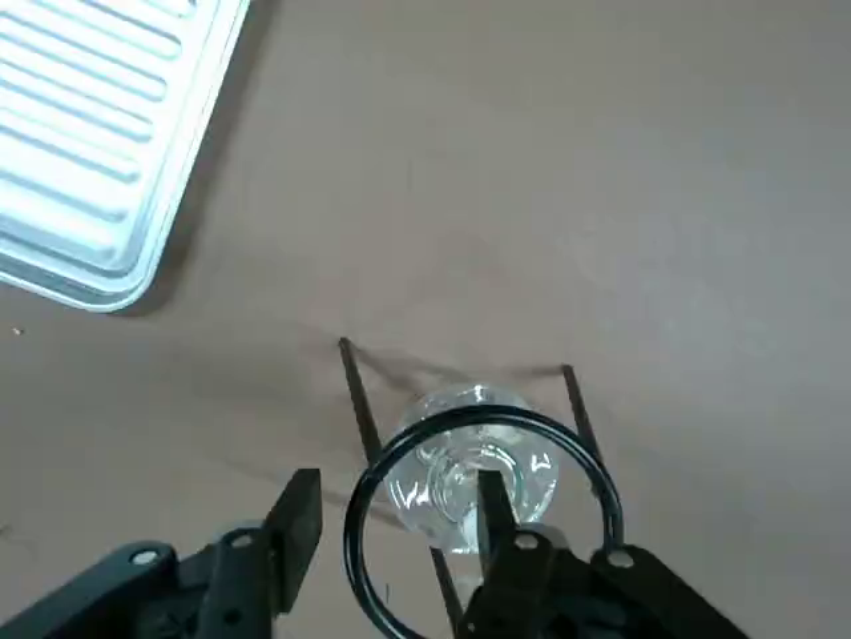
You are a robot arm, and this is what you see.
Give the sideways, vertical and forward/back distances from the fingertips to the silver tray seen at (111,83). About 142 mm left, 153 mm up and 101 mm forward.
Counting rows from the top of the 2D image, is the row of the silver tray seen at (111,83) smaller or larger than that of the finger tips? The row number is smaller for the silver tray seen at (111,83).
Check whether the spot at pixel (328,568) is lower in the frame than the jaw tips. Yes.
